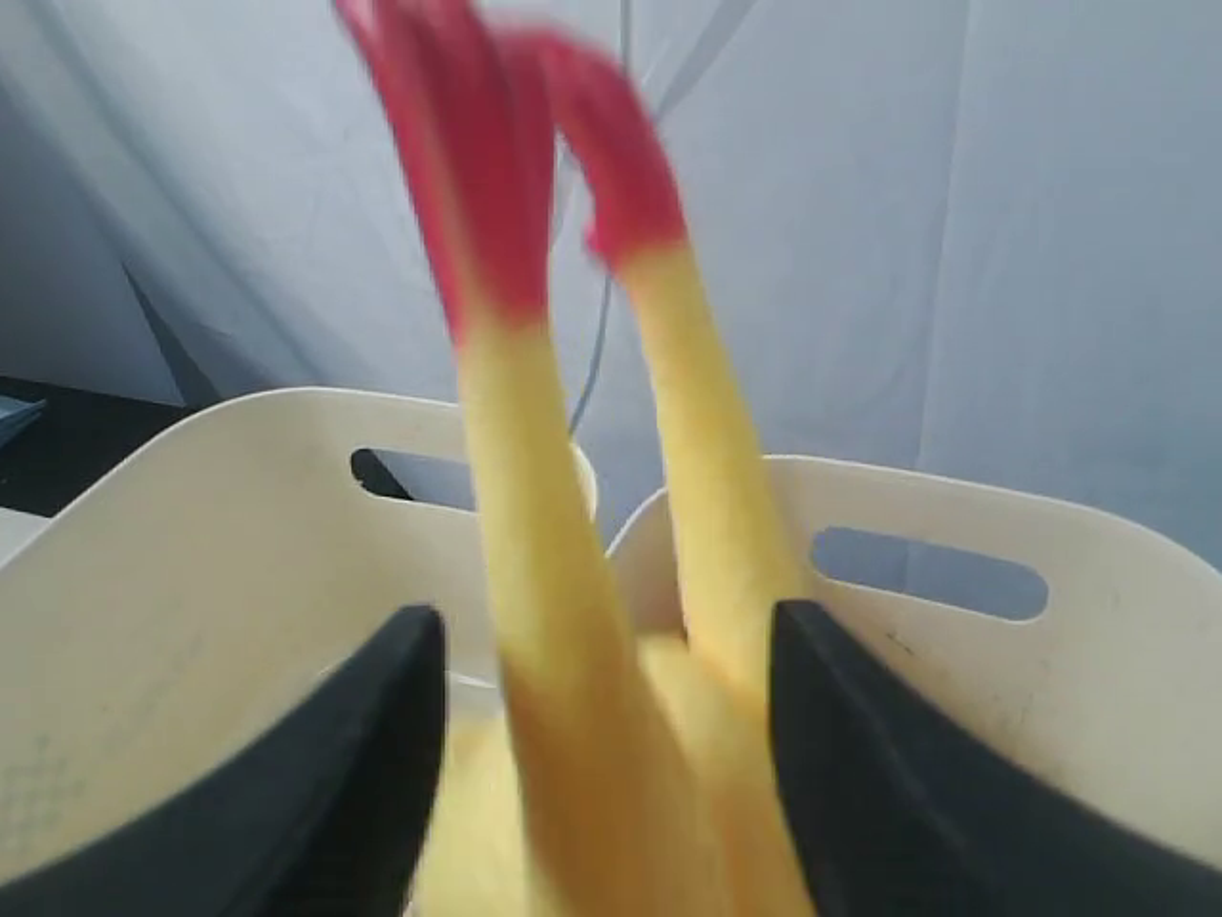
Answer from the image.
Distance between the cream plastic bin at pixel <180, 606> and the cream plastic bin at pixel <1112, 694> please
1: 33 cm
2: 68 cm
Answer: 1
